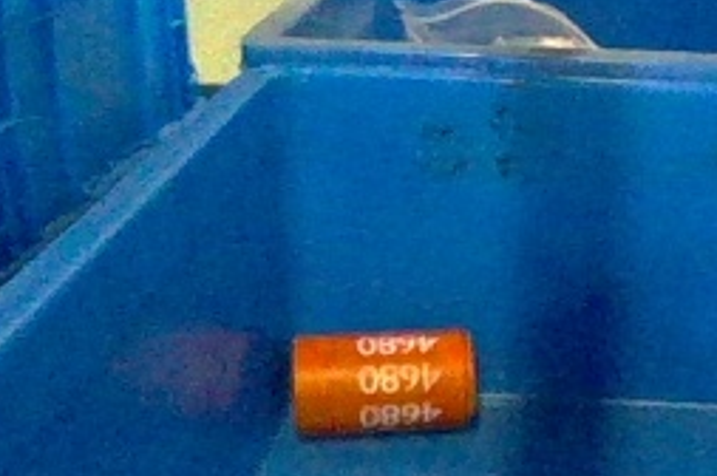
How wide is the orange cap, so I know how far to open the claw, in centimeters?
The orange cap: about 4cm.

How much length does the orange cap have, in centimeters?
Looks like 8cm.

